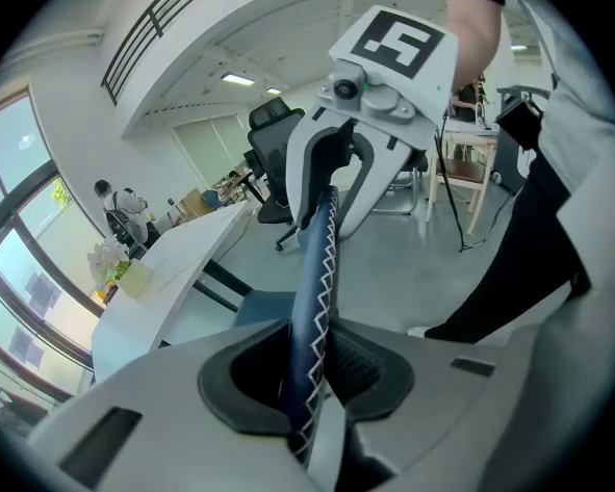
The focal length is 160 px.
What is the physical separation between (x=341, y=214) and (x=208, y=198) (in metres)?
4.005

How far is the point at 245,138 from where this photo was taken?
16.940ft

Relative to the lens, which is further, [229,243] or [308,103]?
[308,103]

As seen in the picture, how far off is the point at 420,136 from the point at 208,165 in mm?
4854

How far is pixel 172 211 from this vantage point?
2.258 metres

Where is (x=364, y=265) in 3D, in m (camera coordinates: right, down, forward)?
(0.411, 0.142, 1.084)

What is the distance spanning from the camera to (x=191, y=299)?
1439 mm

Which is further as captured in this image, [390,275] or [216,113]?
[216,113]

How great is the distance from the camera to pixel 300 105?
435.7 centimetres

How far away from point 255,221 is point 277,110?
1.557 m

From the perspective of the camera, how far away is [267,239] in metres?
1.752

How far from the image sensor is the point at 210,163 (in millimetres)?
3588

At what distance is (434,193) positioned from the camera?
120.1 centimetres

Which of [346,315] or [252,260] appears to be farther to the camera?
[252,260]

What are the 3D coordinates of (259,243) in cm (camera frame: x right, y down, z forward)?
(-55.3, -2.5, 175.8)

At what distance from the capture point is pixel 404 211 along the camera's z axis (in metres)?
1.246

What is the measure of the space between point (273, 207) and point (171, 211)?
2451 mm

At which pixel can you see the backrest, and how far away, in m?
(321, 254), 0.108 m
